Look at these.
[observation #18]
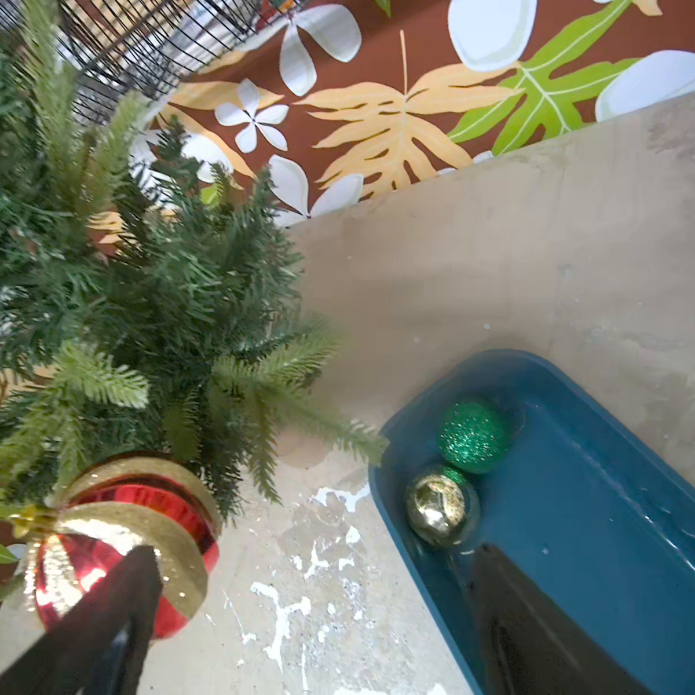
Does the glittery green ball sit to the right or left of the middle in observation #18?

right

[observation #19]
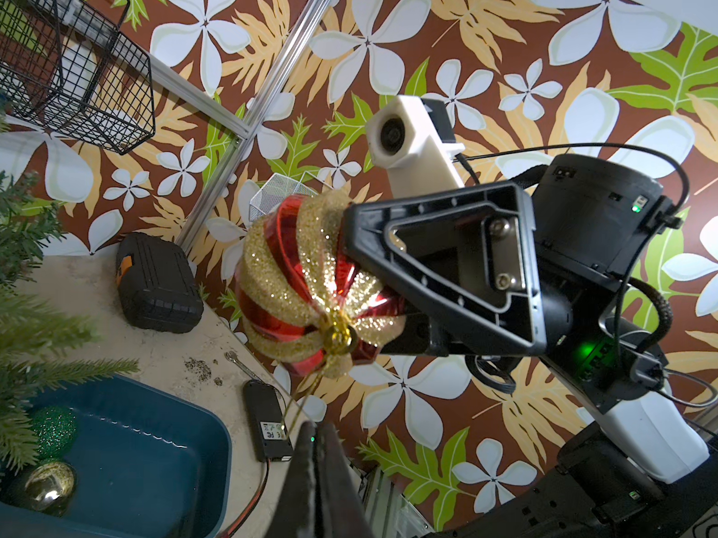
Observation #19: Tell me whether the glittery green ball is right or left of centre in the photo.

left

